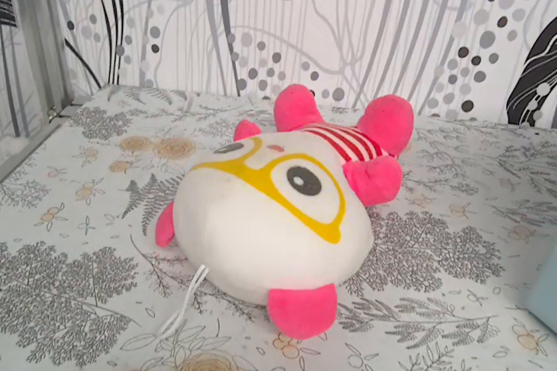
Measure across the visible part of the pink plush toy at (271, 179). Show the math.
Physical span ~ 10.5 cm
Opposite edges: (215, 151), (372, 231)
Apparent span = sqrt((372 - 215)**2 + (231 - 151)**2) = 176 px
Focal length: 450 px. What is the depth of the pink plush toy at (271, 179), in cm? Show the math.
Depth = focal length * physical span / apparent span = 450 * 10.5 / 176 = 26.8 cm
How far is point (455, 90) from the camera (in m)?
0.490
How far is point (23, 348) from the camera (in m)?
0.261
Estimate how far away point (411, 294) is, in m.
0.300
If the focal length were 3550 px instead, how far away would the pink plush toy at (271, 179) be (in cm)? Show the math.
Depth = focal length * physical span / apparent span = 3550 * 10.5 / 176 = 211.8 cm
